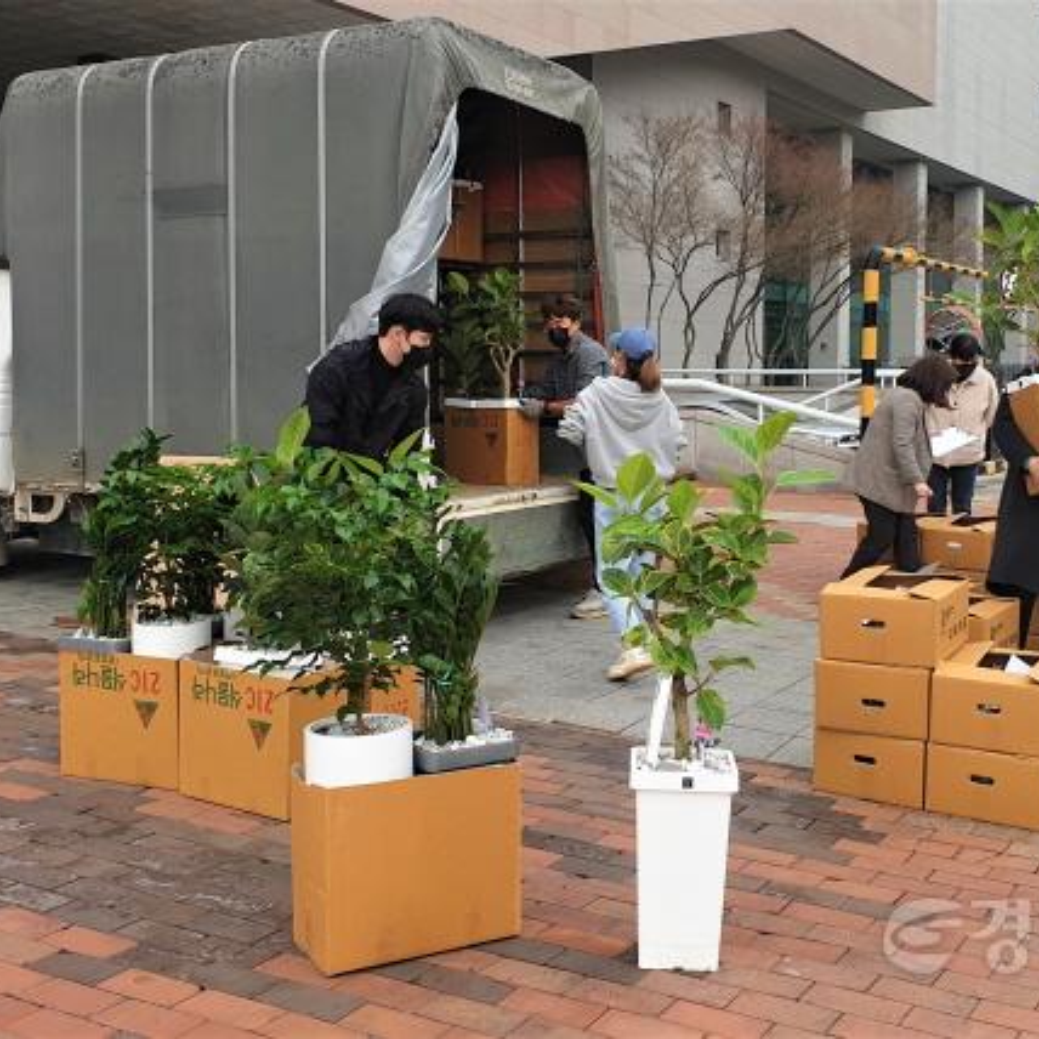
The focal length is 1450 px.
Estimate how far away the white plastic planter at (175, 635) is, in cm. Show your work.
Endpoints: (130, 643), (211, 636)
Actual size ≈ 29.8 cm
Apparent size = √((211 − 130)² + (643 − 636)²) = 81 px
Distance = focal length × actual size ÷ apparent size = 1450 × 29.8 ÷ 81 = 533.5 cm
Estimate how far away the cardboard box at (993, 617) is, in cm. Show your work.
Endpoints: (993, 594), (993, 646)
Actual size ≈ 22.7 cm
Apparent size = 646 − 594 = 52 px
Distance = focal length × actual size ÷ apparent size = 1450 × 22.7 ÷ 52 = 633.0 cm
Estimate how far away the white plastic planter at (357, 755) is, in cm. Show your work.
Endpoints: (301, 757), (413, 744)
Actual size ≈ 30.2 cm
Apparent size = √((413 − 301)² + (757 − 744)²) = 113 px
Distance = focal length × actual size ÷ apparent size = 1450 × 30.2 ÷ 113 = 387.5 cm
